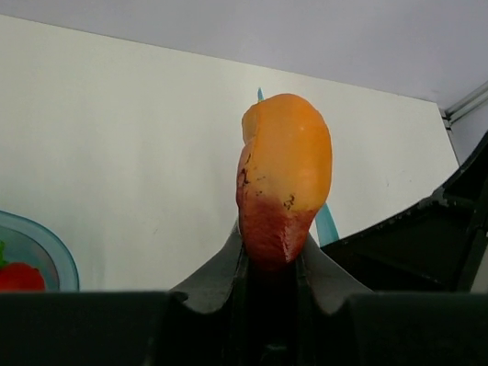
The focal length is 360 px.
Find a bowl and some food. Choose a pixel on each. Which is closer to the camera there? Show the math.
Bowl: pixel (31, 245), depth ≈ 33.0 cm
Food: pixel (284, 174), depth ≈ 9.8 cm
Compare the depths: 9.8 < 33.0
Closer: food
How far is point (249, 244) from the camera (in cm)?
10.5
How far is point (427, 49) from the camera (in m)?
0.670
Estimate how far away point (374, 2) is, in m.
0.554
